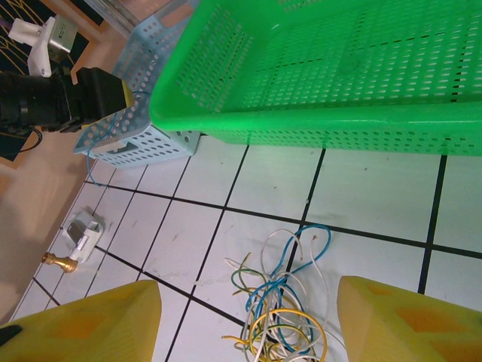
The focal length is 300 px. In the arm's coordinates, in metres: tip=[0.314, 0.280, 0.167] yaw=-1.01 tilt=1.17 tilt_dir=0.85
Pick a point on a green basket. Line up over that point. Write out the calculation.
Green basket: pixel (357, 75)
Going straight down, the gripper lands at: (380, 345)
Error right in the picture ≈ 0.047 m (as if seen from straight overhead; perspective puts the point's pixel left of the landing spot)
Error up in the picture ≈ 0.238 m
Picture right, in the arm's axes = (cos(yaw), sin(yaw)) = (cos(-1.01), sin(-1.01)) = (0.532, -0.847)
Picture up, in the arm's axes = (-sin(yaw), cos(yaw)) = (0.847, 0.532)
Move = error right × picture right + error up × picture up = 0.047 × (0.532, -0.847) + 0.238 × (0.847, 0.532) = (0.227, 0.087) m
Target = tip + move = (0.314, 0.280) + (0.227, 0.087) = (0.541, 0.367) m
Length of the move = √(0.227² + 0.087²) = 0.243 m
Lined up before the move (within 0.02 m)? 0.243 ≥ 0.02, so no
